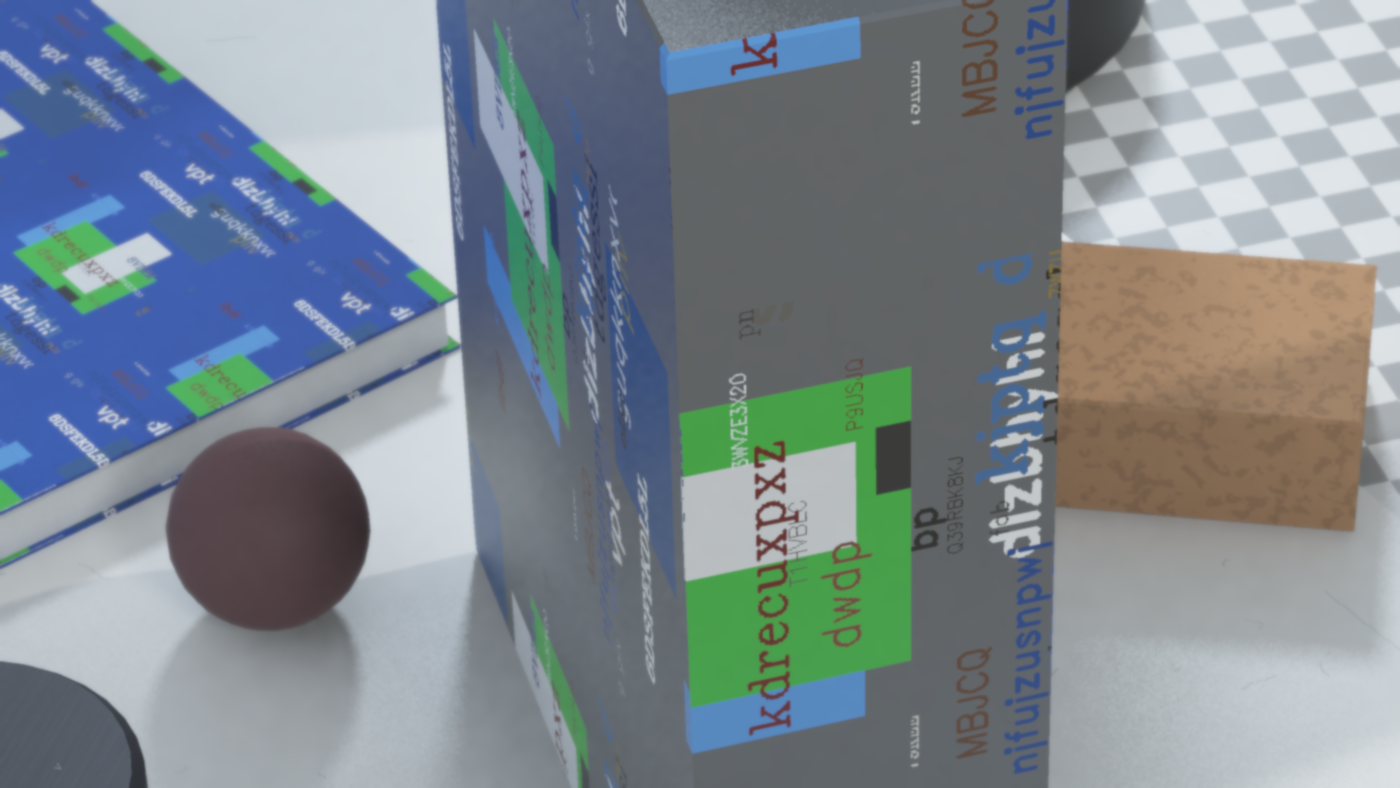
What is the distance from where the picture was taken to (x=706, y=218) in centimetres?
72.1

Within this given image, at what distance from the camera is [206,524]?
0.924 metres

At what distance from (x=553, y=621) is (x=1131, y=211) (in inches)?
8.51

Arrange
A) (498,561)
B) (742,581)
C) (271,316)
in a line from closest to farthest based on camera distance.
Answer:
(742,581) < (498,561) < (271,316)

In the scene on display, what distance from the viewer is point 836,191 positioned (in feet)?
2.378

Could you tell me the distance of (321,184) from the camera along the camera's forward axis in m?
1.064

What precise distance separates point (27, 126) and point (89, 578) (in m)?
0.140

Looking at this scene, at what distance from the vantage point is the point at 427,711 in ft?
3.043

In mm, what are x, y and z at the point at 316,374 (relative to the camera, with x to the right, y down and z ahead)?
(-79, -4, 995)

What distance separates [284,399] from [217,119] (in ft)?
0.306

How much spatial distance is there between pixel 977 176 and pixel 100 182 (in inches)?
14.03

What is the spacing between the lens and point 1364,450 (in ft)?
3.229

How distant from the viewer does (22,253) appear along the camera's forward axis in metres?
1.023

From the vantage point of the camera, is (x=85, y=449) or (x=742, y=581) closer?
(x=742, y=581)

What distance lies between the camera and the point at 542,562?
0.890m

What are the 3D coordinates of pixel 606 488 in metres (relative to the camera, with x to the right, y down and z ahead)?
(-0.016, 0.016, 0.814)

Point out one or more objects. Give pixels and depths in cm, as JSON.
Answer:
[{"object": "ball", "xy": [268, 528], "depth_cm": 92.1}]

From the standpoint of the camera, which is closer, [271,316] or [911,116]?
[911,116]
